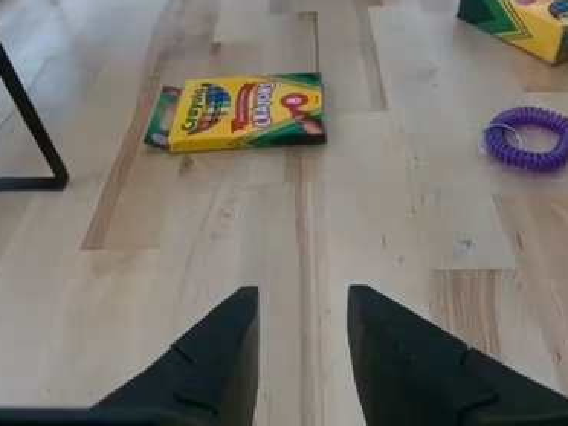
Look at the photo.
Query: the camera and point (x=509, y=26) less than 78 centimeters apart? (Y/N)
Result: Y
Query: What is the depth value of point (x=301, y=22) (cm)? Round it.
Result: roughly 42 centimeters
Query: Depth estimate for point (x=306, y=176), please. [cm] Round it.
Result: roughly 29 centimeters
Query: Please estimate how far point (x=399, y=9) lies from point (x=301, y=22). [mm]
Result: roughly 84 millimeters
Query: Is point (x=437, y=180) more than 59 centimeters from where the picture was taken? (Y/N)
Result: N
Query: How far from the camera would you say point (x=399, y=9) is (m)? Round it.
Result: roughly 0.42 meters
